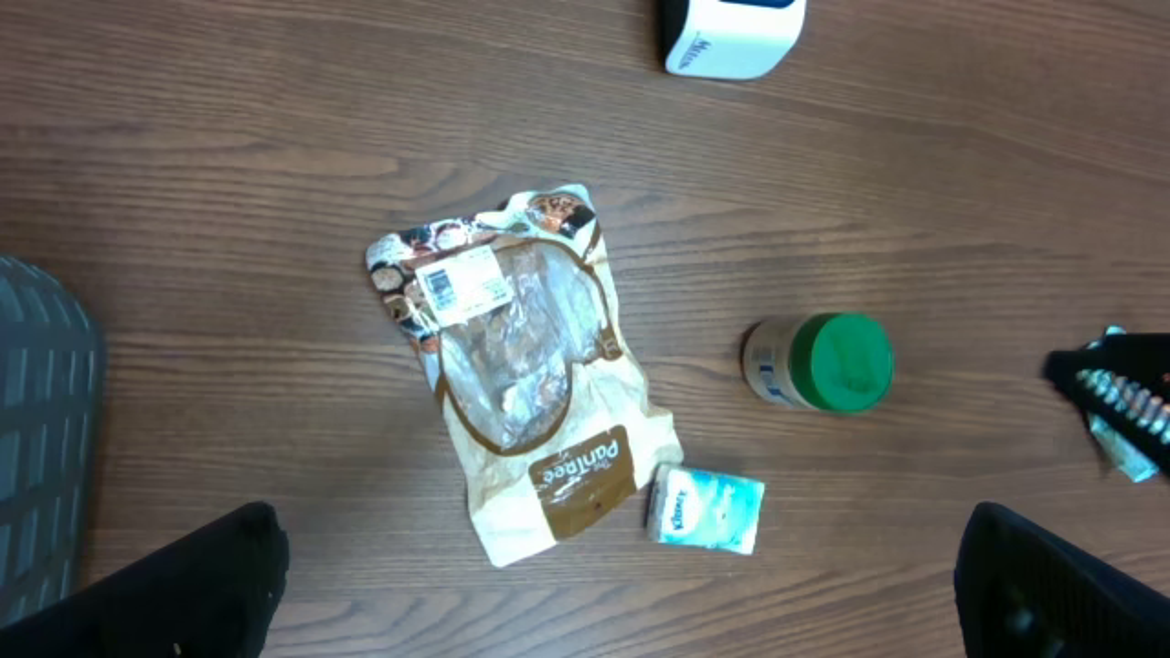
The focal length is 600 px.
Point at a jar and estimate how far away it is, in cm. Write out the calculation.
Location: (818, 359)
Opposite edges: (743, 362), (893, 362)
Apparent size = 893 - 743 = 150 px
True size ≈ 10.0 cm
Depth = focal length * true size / apparent size = 600 * 10.0 / 150 = 40.0 cm
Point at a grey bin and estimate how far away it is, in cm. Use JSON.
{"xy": [50, 337], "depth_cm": 25.3}
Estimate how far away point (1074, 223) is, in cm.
56.1
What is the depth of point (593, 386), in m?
0.39
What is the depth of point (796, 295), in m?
0.47
